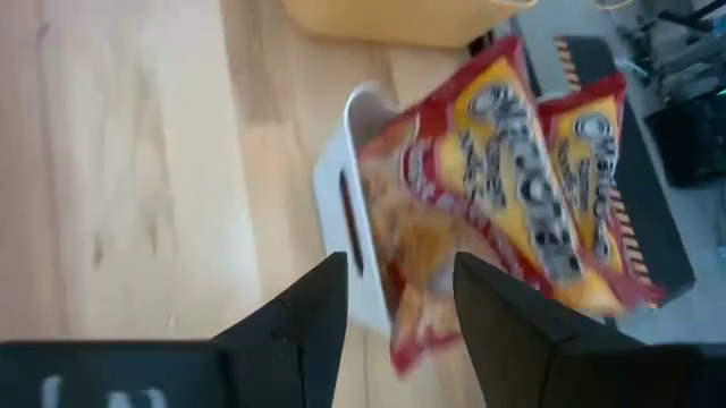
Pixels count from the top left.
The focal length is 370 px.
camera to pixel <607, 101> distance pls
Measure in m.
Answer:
Estimated at 0.244 meters.
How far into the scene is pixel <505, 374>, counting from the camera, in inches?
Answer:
About 2.9 inches.
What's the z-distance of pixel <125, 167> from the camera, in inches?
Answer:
8.3 inches from the camera.
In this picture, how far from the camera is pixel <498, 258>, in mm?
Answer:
Somewhere near 164 millimeters.
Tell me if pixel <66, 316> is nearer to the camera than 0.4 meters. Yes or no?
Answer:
Yes.
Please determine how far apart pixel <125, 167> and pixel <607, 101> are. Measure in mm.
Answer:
I get 306 millimeters.
